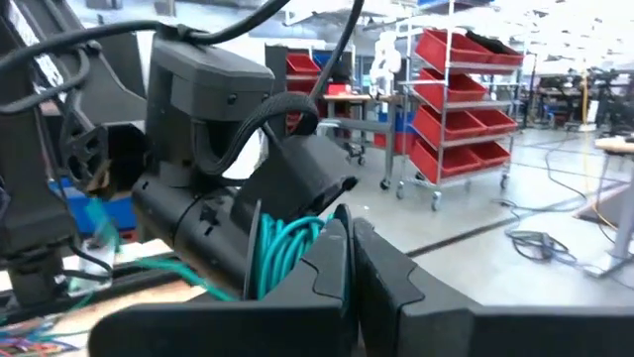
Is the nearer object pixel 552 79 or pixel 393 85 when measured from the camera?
pixel 393 85

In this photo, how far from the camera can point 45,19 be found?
0.843 feet

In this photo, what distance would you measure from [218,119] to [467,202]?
3.252 meters

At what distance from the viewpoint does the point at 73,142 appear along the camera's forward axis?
21.5cm

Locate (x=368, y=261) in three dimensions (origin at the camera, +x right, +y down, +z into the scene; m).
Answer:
(0.012, 0.020, 0.078)

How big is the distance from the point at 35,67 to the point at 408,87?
3063 mm

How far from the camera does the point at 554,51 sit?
4855 millimetres

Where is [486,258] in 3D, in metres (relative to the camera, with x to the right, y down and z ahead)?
(1.096, 0.506, 2.069)

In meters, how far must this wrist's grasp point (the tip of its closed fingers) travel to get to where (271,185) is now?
0.079

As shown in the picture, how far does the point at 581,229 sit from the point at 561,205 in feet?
1.818

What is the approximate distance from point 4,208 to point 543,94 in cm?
654.2

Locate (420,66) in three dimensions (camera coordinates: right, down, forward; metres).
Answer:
(0.980, -1.086, 3.059)

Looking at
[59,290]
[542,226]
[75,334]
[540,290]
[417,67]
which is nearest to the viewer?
[75,334]

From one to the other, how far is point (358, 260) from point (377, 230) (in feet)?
8.183

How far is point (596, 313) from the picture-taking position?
0.036m

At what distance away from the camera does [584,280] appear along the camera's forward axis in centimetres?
181.0

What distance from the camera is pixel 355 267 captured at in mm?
89

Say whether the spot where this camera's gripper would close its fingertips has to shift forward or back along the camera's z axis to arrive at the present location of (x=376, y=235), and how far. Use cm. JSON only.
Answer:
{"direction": "back", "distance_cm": 1.8}

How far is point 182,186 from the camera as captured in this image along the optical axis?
0.665ft

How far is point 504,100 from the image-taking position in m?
3.225

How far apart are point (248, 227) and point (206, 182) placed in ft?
0.157

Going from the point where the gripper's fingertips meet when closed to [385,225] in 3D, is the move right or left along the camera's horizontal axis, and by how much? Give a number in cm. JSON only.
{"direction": "right", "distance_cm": 53.5}

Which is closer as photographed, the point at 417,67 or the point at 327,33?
the point at 417,67

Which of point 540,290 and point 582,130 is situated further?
point 582,130

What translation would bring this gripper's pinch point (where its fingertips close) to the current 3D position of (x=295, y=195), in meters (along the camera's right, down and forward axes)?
(-0.022, -0.010, 0.061)

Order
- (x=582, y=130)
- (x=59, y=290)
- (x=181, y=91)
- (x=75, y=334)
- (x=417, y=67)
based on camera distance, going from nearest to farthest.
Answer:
(x=181, y=91), (x=75, y=334), (x=59, y=290), (x=417, y=67), (x=582, y=130)

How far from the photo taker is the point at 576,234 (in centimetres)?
237.8
